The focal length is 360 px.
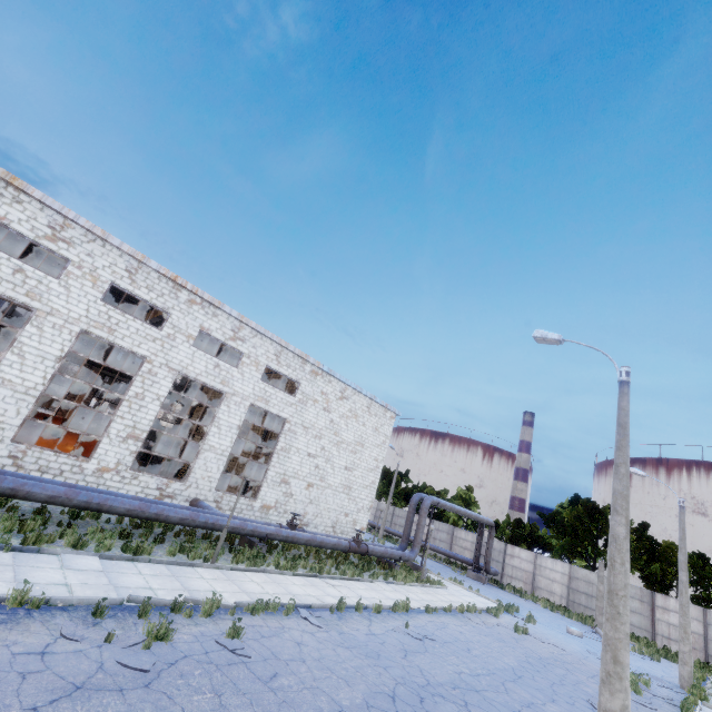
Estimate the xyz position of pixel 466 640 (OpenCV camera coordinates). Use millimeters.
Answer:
(4365, 11209, 14039)

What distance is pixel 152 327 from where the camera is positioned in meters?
17.8

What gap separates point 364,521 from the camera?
2759 centimetres

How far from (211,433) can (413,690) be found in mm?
14857

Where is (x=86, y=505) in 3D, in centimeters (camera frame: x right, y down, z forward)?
(-915, 508, 1208)

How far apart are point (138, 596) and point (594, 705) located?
46.7 feet

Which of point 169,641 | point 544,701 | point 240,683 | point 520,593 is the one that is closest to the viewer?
point 240,683

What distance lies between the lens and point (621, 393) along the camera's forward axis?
9.20 meters

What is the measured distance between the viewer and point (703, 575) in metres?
32.3

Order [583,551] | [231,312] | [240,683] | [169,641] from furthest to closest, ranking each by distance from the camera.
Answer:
[583,551]
[231,312]
[169,641]
[240,683]

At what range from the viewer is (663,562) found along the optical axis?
3019 centimetres

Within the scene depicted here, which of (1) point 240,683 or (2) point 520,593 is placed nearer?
(1) point 240,683

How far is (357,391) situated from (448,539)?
80.2ft

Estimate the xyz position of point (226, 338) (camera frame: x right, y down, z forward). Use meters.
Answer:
(-7.44, -0.99, 20.44)

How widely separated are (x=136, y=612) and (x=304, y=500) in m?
16.0

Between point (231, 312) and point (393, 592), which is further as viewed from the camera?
point (231, 312)

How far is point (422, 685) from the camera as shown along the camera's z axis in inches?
360

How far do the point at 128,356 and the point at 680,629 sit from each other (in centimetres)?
4324

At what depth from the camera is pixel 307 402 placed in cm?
2428

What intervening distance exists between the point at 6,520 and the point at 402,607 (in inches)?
563

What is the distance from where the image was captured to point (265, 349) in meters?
22.2

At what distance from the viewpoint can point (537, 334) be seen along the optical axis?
1134cm

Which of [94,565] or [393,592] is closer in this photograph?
[94,565]
